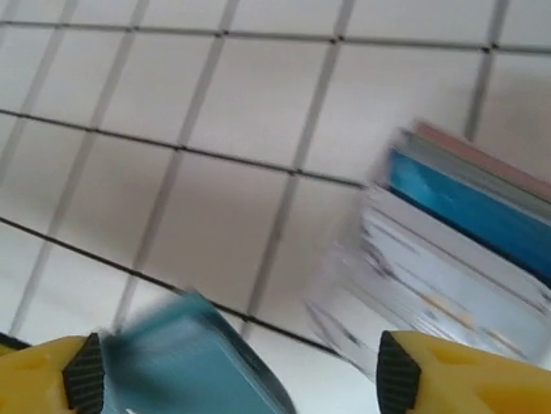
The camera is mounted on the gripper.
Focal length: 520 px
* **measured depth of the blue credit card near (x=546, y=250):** 200 mm
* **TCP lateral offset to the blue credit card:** right 122 mm
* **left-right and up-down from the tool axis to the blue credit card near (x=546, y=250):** right 122 mm and down 45 mm
